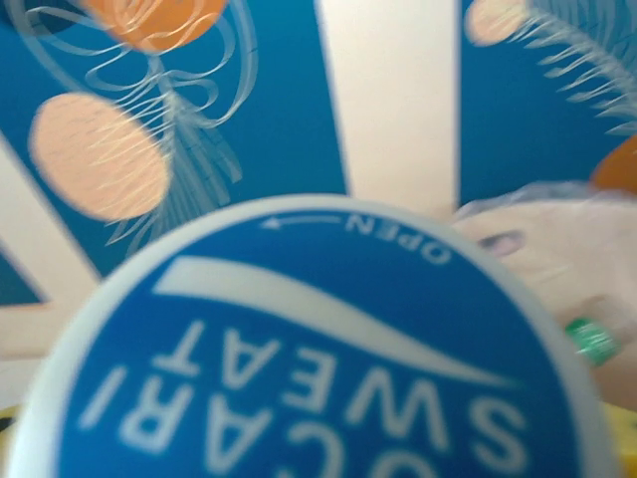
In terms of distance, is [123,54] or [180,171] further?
[180,171]

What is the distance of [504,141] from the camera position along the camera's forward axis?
0.418 metres

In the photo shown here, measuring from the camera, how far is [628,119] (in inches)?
15.43

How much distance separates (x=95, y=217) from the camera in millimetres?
538

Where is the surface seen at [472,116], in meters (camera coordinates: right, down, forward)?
(0.162, -0.128, 0.405)

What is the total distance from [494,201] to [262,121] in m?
0.253

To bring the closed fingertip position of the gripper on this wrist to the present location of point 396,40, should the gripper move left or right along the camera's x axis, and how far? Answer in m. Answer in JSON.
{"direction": "right", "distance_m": 0.075}

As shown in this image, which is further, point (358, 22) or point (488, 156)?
point (488, 156)

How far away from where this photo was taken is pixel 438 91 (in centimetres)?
39.4

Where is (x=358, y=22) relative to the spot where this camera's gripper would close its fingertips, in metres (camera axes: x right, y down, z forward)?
(0.038, -0.237, 0.271)

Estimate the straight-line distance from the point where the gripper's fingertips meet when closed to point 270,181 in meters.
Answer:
0.401

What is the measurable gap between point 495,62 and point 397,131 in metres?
0.112

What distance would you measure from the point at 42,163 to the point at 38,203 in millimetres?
70

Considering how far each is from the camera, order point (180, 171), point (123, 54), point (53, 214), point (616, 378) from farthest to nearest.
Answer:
point (53, 214), point (180, 171), point (123, 54), point (616, 378)

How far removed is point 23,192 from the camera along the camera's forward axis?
52.4cm

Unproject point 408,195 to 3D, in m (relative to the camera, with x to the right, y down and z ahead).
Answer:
(0.110, -0.052, 0.469)

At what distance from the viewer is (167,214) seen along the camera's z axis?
52.2cm

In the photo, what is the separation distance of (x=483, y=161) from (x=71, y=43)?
1.497 ft

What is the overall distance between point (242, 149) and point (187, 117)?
6.9 cm

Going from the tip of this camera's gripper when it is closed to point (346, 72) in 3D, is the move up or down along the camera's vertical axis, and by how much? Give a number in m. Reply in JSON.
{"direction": "up", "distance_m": 0.202}

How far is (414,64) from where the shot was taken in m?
0.381

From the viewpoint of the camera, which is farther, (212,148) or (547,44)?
(212,148)

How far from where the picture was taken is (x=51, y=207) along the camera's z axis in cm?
53.5

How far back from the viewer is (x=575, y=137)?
40.8 cm

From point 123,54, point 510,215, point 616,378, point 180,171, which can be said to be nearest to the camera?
point 510,215

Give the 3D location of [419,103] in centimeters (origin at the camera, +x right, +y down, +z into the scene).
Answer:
(10.6, -14.0, 40.3)
